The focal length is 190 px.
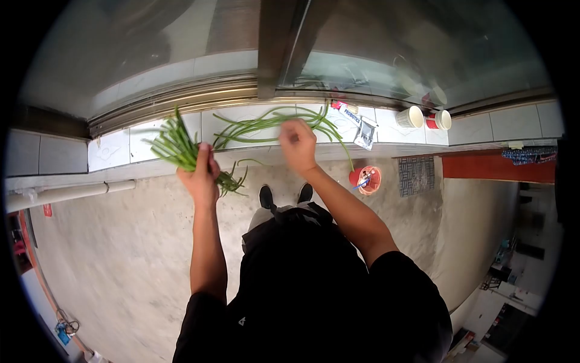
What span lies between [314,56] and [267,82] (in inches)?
10.01

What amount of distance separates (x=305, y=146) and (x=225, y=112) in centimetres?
22.8

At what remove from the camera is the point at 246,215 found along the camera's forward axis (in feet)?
4.854

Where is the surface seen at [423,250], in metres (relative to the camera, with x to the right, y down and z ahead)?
(1.867, 0.937, 1.920)

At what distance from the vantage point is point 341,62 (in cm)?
48.3

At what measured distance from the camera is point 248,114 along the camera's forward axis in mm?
453

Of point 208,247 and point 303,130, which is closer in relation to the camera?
point 208,247

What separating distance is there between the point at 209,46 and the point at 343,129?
79.6 cm

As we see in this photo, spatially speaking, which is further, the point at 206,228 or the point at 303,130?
the point at 303,130

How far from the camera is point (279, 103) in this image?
1.526 ft

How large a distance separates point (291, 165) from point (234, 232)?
1200mm

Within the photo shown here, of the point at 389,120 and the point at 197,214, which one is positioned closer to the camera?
the point at 197,214

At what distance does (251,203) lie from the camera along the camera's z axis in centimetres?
153.1

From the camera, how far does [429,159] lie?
1.761m

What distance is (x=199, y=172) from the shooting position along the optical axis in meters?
0.314

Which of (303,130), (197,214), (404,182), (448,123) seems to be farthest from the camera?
(404,182)

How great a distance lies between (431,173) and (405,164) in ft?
1.681

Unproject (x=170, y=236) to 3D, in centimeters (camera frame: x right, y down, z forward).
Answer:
(-110.3, 51.7, 144.6)

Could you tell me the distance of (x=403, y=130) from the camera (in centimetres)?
53.2

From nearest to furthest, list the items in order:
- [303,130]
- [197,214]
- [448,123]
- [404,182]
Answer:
[197,214] < [303,130] < [448,123] < [404,182]

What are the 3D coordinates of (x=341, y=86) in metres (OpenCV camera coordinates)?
(0.158, -0.280, 0.478)

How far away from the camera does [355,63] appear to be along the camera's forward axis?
0.492 meters

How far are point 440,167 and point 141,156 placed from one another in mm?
2808
